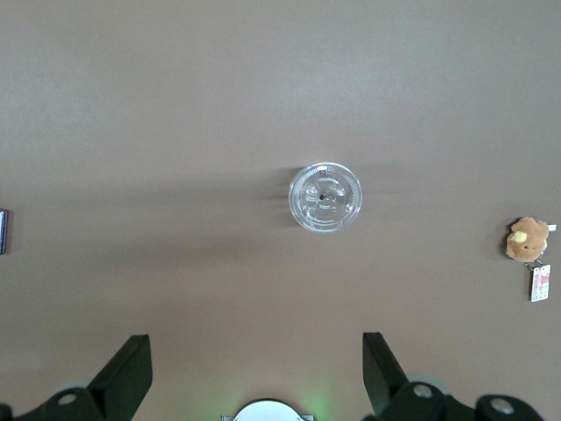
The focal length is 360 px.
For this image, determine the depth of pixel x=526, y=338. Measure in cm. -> Approx. 68.6 centimeters
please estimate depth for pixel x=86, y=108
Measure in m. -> Approx. 0.594 meters
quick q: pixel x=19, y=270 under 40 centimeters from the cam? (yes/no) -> No
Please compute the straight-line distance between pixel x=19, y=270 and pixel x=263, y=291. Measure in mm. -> Approx. 453 millimeters
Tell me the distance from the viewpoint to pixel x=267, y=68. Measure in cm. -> Approx. 57.8 centimeters
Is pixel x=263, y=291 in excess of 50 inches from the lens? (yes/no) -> No
